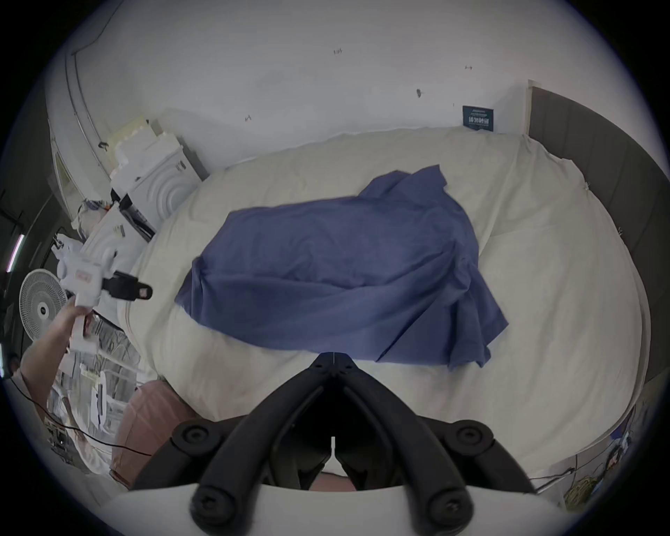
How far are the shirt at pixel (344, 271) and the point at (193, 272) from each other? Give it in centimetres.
~38.0 centimeters

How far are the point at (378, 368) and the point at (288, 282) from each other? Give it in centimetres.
~19.7 centimeters

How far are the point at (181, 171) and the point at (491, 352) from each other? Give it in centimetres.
~176.6 centimeters

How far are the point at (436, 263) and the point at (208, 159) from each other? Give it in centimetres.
~170.1 centimeters

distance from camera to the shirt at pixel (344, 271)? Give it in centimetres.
~32.3 centimeters

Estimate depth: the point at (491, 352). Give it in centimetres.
~18.7 centimeters

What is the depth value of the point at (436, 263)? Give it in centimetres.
~26.3 centimeters

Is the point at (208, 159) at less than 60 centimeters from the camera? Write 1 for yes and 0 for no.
0

